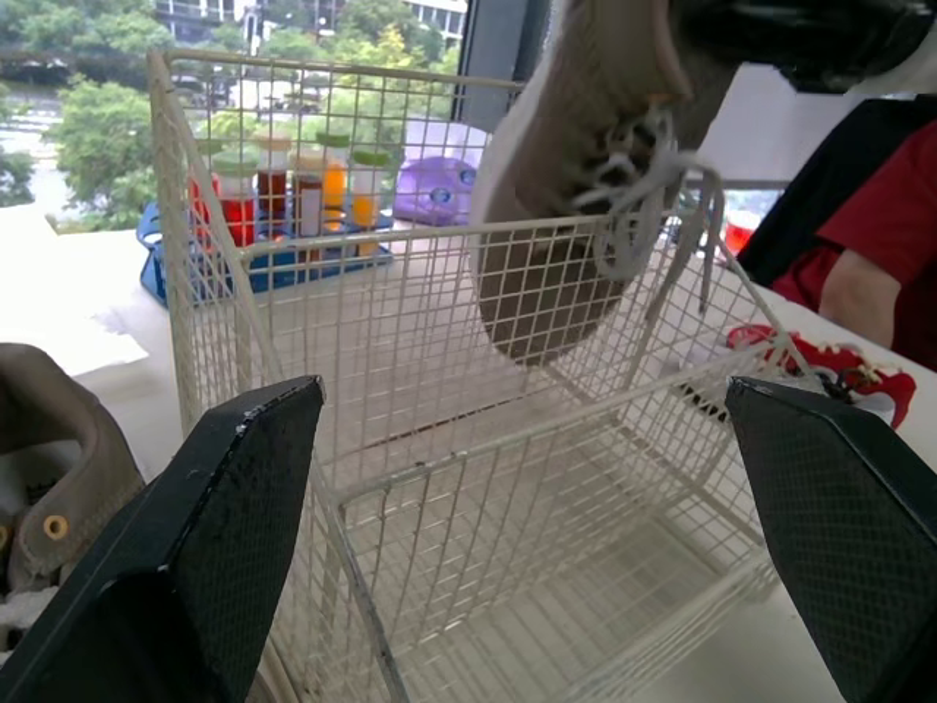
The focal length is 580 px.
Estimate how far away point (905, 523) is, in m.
0.06
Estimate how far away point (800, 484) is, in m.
0.08
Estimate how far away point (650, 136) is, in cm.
24.2
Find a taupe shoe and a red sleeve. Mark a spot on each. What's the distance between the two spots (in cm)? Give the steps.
Taupe shoe: pixel (620, 91), depth ~ 23.0 cm
Red sleeve: pixel (886, 223), depth ~ 81.9 cm
Offset across the image ~ 53.9 cm
Depth offset = 81.9 - 23.0 = 58.9 cm
Distance = sqrt(offset across the image**2 + depth offset**2) = sqrt(53.9**2 + 58.9**2) = 79.8 cm
